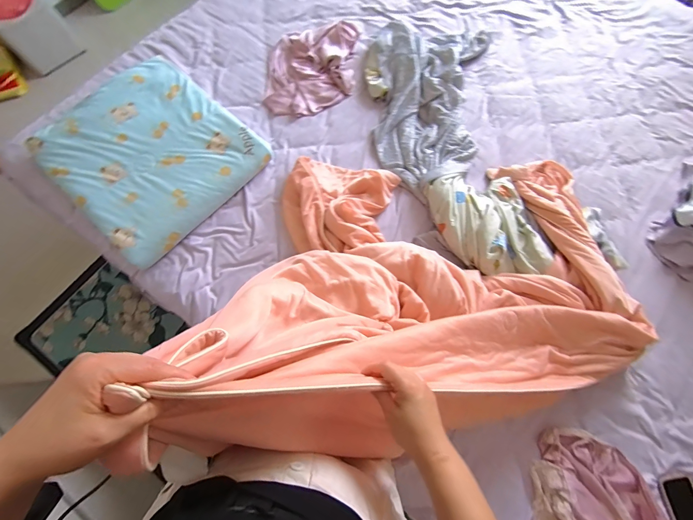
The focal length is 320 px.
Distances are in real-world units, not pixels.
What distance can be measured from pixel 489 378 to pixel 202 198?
802 mm

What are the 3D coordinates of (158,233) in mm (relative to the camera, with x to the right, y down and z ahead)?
(-466, -66, 789)

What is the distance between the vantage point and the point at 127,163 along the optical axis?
0.841m

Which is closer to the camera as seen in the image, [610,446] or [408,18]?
[610,446]

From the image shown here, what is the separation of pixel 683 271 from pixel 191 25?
1704 millimetres

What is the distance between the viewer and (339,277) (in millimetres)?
726

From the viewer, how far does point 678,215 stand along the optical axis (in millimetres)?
870

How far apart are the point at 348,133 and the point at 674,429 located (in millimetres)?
1149

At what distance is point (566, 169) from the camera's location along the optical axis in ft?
3.155

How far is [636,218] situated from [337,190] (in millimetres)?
889

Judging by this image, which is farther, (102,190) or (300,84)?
(300,84)

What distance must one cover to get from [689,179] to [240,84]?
55.71 inches

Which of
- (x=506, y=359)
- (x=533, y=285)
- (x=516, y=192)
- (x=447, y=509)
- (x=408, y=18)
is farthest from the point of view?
(x=408, y=18)

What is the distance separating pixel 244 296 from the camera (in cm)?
60.6

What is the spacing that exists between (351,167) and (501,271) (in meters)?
0.508

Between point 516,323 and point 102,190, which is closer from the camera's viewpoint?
point 516,323

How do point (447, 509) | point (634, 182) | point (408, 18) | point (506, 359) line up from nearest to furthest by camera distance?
point (447, 509), point (506, 359), point (634, 182), point (408, 18)

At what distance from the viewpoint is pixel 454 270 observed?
0.757 meters

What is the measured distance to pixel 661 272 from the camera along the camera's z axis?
88.6 centimetres

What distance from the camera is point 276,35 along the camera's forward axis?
112.5 centimetres

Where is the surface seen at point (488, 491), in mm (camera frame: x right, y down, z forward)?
(319, 521, 717)

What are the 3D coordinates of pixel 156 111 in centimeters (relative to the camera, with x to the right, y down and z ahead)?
(-54.7, -42.9, 91.9)

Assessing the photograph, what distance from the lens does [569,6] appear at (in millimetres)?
1178
